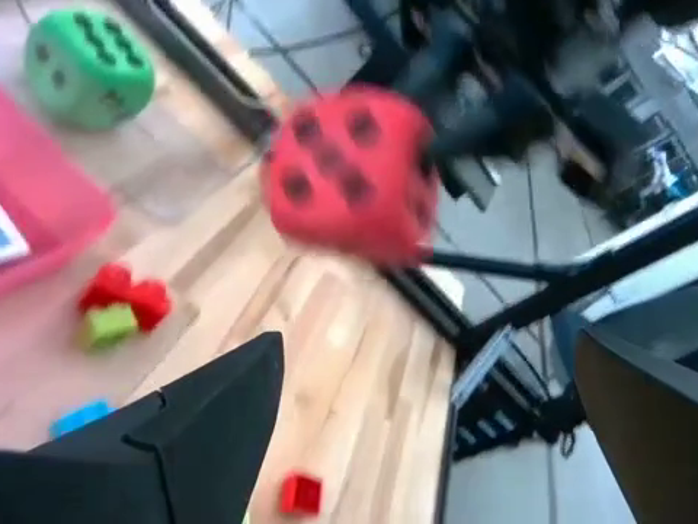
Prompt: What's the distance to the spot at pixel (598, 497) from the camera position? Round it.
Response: 262 centimetres

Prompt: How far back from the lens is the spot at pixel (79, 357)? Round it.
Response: 38 centimetres

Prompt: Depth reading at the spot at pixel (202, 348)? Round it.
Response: 46 centimetres

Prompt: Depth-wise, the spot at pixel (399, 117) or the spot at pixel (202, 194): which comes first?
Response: the spot at pixel (399, 117)

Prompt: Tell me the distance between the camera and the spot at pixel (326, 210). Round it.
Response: 24 centimetres

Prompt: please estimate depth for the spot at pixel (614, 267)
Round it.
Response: 63 centimetres

